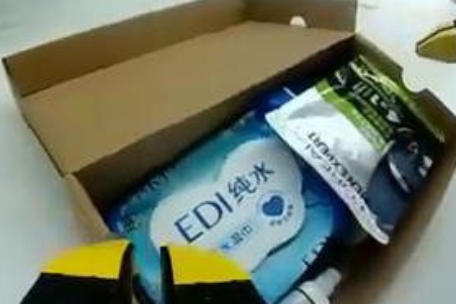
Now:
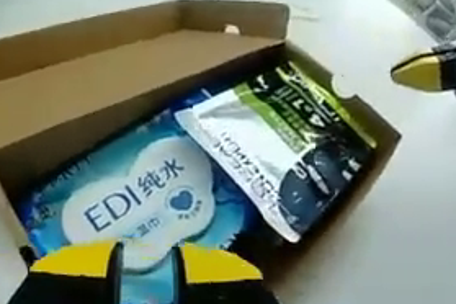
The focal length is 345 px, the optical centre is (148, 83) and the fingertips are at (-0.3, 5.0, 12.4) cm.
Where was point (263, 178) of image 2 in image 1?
[352, 179]
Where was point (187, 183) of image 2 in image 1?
[277, 188]
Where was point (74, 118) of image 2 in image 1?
[166, 126]
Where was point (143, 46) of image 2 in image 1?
[206, 40]
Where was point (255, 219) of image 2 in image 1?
[345, 222]
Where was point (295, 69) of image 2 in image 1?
[366, 63]
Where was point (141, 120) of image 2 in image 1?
[226, 123]
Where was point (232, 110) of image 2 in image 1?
[317, 109]
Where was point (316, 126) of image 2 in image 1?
[393, 123]
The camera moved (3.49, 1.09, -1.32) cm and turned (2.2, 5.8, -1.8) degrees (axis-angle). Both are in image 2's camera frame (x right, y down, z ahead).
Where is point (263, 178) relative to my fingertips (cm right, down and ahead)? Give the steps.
Match in image 1: (352, 179)
Lens distortion: too large to triangulate
Depth by eye ≈ 21.5 cm
Right of the camera ≈ 7.7 cm
Down from the camera ≈ 6.3 cm
From the fingertips = (right, down, depth) - fingertips = (7.7, 6.3, 21.5) - (-0.3, 5.0, 12.4) = (8.0, 1.3, 9.1) cm
Between the fingers? no
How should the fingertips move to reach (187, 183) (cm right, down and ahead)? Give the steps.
Match in image 1: (277, 188)
Lens distortion: too large to triangulate
Depth by eye ≈ 22.8 cm
Right of the camera ≈ 2.6 cm
Down from the camera ≈ 6.9 cm
From the fingertips = (right, down, depth) - fingertips = (2.6, 6.9, 22.8) - (-0.3, 5.0, 12.4) = (2.9, 1.9, 10.4) cm
Between the fingers? no
